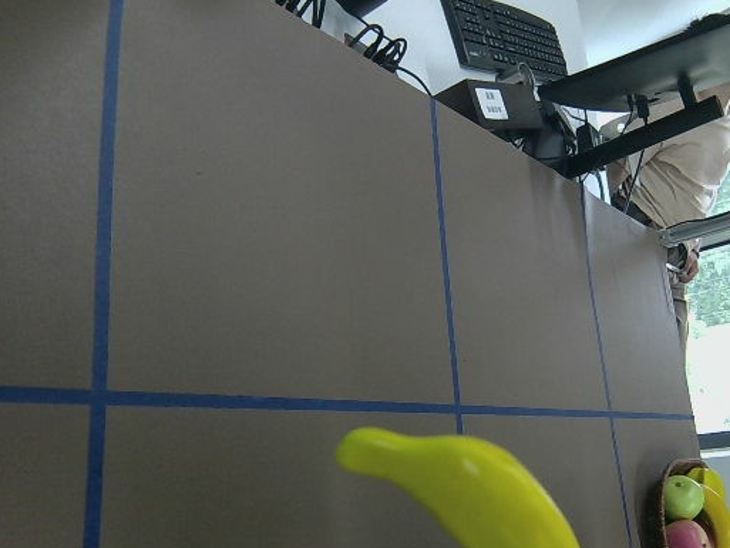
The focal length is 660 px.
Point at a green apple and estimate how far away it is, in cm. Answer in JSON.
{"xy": [685, 496], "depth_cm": 106.1}
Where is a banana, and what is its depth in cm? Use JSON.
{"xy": [716, 510], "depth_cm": 112.0}
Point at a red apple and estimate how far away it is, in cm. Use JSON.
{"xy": [688, 541], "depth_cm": 102.3}
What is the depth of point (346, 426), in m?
0.601
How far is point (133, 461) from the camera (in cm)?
44.3
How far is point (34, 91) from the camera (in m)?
0.448
